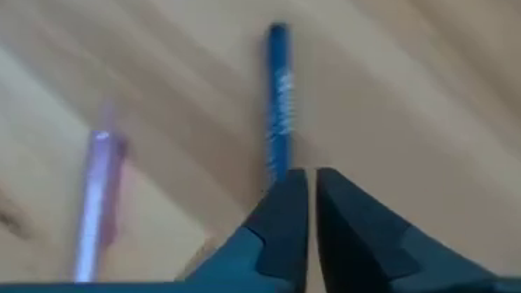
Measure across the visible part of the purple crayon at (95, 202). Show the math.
Physical size: about 1.3 cm
Edges: (83, 201), (116, 205)
Size in pixels = sqrt((116 - 83)^2 + (205 - 201)^2) = 33 px
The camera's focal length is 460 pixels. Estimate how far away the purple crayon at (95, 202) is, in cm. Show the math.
Depth = focal length * physical size / size in pixels = 460 * 1.3 / 33 = 18.1 cm
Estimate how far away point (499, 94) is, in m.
0.166
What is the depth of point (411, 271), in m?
0.060
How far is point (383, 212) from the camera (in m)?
0.080
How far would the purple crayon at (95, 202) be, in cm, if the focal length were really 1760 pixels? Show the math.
Depth = focal length * physical size / size in pixels = 1760 * 1.3 / 33 = 69.3 cm
